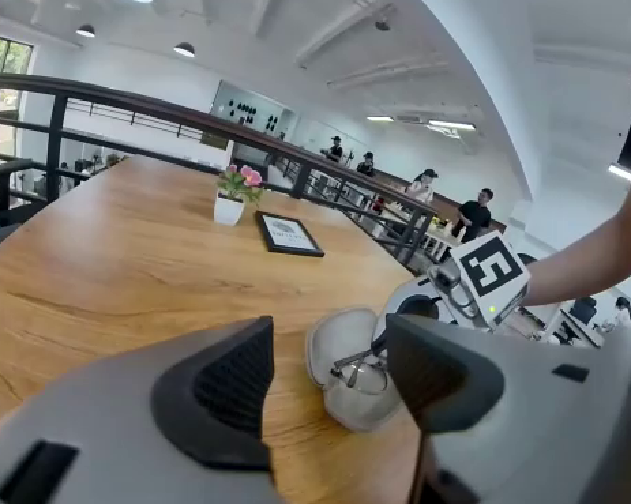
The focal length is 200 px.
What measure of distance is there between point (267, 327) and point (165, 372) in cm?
5.1

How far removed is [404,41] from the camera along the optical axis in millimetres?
2112

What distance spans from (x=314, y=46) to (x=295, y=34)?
0.52 metres

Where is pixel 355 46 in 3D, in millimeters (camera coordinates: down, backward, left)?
(-4026, -2825, -737)

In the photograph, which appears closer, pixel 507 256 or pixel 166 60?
pixel 507 256

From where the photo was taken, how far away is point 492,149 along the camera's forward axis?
3290 millimetres

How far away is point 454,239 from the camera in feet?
7.56

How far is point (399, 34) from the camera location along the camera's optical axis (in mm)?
1999

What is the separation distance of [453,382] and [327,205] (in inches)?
48.49

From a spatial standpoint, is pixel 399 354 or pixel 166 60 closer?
pixel 399 354

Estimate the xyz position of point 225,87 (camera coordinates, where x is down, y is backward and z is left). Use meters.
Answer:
(-4.397, -4.353, 2.580)

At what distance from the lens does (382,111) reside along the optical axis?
4710mm

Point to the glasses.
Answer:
(365, 367)

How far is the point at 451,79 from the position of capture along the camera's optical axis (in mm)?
2361

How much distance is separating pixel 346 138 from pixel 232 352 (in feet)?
20.80

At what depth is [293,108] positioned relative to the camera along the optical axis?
496.5cm

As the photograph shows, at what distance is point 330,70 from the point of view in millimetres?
4100
